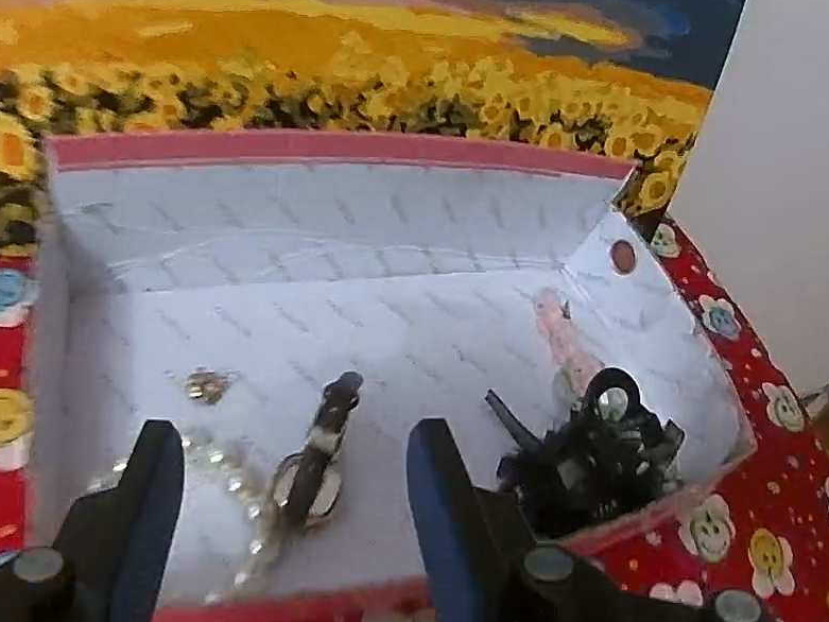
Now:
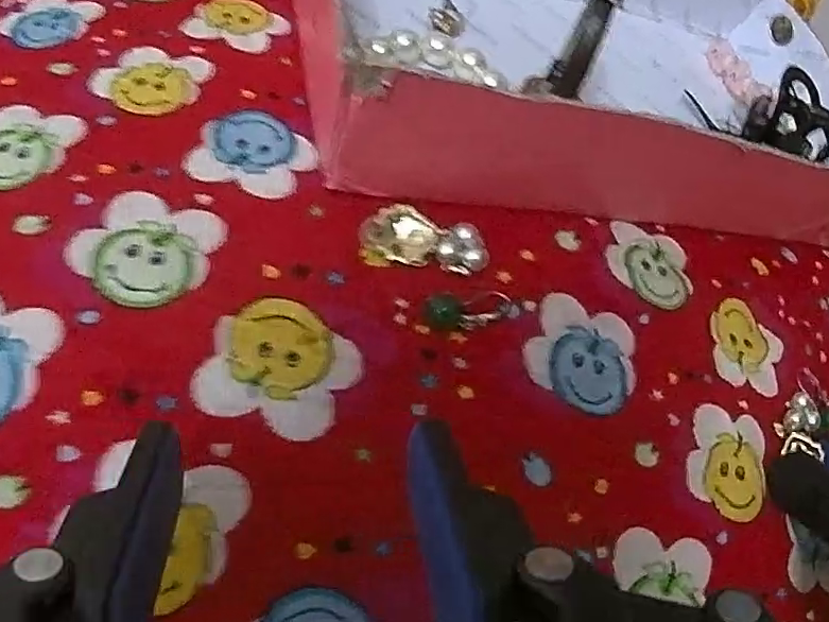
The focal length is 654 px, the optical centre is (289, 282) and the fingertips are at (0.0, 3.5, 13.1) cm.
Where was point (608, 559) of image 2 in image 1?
out of view
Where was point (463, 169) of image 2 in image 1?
[198, 602]
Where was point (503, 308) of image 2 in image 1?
out of view
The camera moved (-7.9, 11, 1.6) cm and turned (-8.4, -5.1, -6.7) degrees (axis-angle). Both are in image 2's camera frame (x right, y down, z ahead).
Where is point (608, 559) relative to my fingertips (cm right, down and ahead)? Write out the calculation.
Same point in image 1: out of view, so can't triangulate
Depth by eye ≈ 13.8 cm
Right of the camera ≈ 8.0 cm
Down from the camera ≈ 6.9 cm
From the fingertips = (right, down, depth) - fingertips = (8.0, 6.9, 13.8) - (0.0, 3.5, 13.1) = (8.0, 3.4, 0.7) cm
Is that point where the fingertips would close? no
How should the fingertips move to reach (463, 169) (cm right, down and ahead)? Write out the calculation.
Same point in image 1: (198, 602)
Lens distortion: too large to triangulate
Depth by eye ≈ 18.3 cm
Right of the camera ≈ 5.0 cm
Down from the camera ≈ -3.3 cm
From the fingertips = (right, down, depth) - fingertips = (5.0, -3.3, 18.3) - (0.0, 3.5, 13.1) = (5.0, -6.8, 5.2) cm
Is that point where the fingertips would close? no
